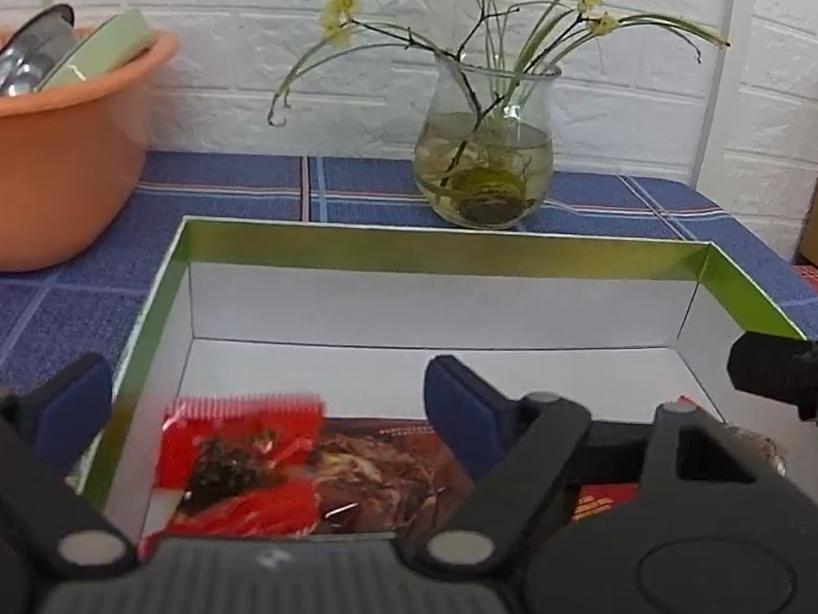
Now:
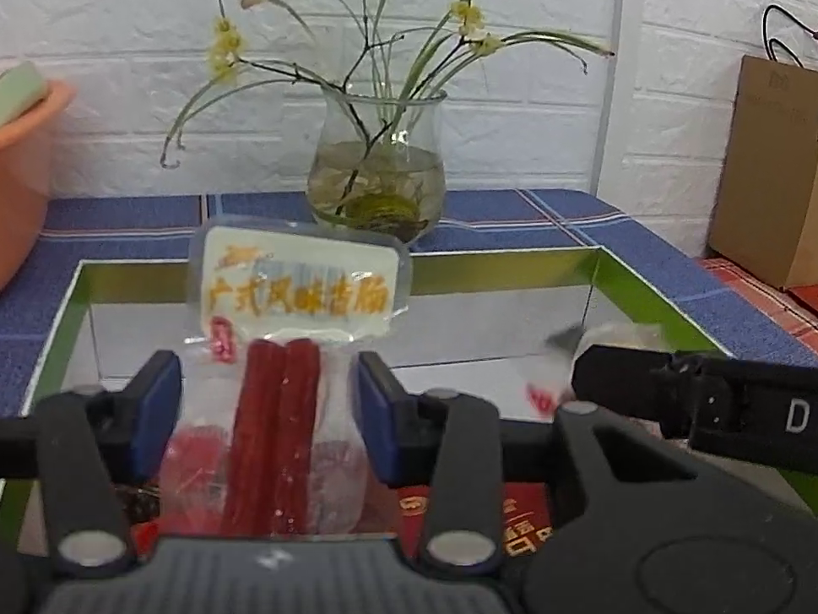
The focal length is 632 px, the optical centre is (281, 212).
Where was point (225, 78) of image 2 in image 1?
[337, 38]
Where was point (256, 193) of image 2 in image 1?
[357, 158]
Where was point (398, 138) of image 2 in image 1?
[509, 113]
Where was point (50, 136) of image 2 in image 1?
[151, 87]
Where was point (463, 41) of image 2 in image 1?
[581, 18]
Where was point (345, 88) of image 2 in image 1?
[459, 57]
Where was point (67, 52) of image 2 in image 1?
[171, 3]
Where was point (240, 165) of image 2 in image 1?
[343, 128]
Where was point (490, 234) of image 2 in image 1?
[592, 218]
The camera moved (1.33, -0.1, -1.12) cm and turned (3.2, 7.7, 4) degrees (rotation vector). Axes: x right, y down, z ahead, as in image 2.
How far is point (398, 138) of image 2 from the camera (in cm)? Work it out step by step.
Match in image 1: (509, 113)
Lens distortion: too large to triangulate
Depth ≈ 46.0 cm
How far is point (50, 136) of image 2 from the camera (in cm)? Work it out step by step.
Match in image 1: (151, 87)
Lens distortion: too large to triangulate
Depth ≈ 45.7 cm
